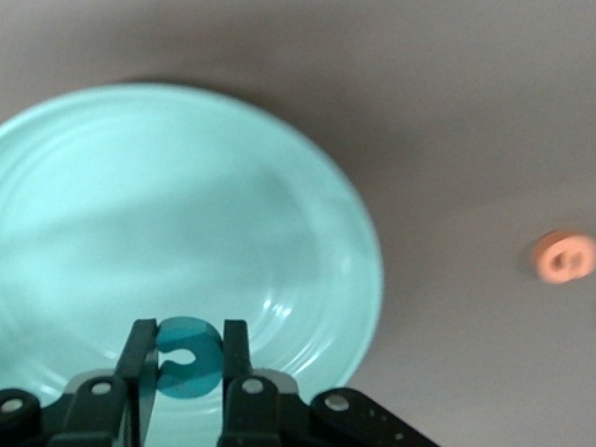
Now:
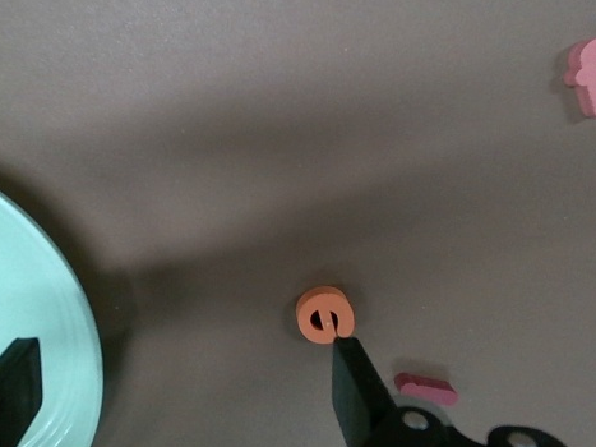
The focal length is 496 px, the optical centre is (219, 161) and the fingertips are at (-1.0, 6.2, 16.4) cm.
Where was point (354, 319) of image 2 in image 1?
[593, 261]
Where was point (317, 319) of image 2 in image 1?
[557, 262]
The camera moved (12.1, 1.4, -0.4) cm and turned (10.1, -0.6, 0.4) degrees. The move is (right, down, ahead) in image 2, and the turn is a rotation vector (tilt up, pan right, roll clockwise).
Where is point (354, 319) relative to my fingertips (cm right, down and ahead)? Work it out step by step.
In image 1: (593, 261)
Lens distortion: small
Without the rotation = (593, 261) rotated by (-10.1, 0.6, -0.4) degrees = (623, 355)
Disparity in x = 623 - 354 = 269 px
Pixels from centre = 623 - 219 = 404 px
Depth = (focal length × move right - pixels from centre × move ahead) / disparity = (496 × 12.1 - 404 × (-0.4)) / 269 = (6001.6 - (-161.6)) / 269 = 6163.2 / 269 = 22.9 cm
Right of the camera = (x - centre x) × depth / focal length = (354 - 219) × 22.9 / 496 = 6.2 cm
Down from the camera = (y - centre y) × depth / focal length = (319 - 161) × 22.9 / 496 = 7.3 cm
From the fingertips = (right, down, depth) - fingertips = (6.2, 7.3, 22.9) - (-1.0, 6.2, 16.4) = (7.2, 1.1, 6.5) cm
Between the fingers? no
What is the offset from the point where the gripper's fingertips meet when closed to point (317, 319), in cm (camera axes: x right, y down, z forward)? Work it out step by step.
In image 1: (557, 262)
Lens distortion: small
Without the rotation = (557, 262) rotated by (-10.1, 0.6, -0.4) degrees = (584, 356)
Disparity in x = 584 - 317 = 267 px
Pixels from centre = 584 - 219 = 365 px
Depth = (focal length × move right - pixels from centre × move ahead) / disparity = (496 × 12.1 - 365 × (-0.4)) / 267 = (6001.6 - (-146)) / 267 = 6147.6 / 267 = 23.0 cm
Right of the camera = (x - centre x) × depth / focal length = (317 - 219) × 23.0 / 496 = 4.5 cm
Down from the camera = (y - centre y) × depth / focal length = (319 - 161) × 23.0 / 496 = 7.3 cm
From the fingertips = (right, down, depth) - fingertips = (4.5, 7.3, 23.0) - (-1.0, 6.2, 16.4) = (5.5, 1.1, 6.6) cm
Between the fingers? no
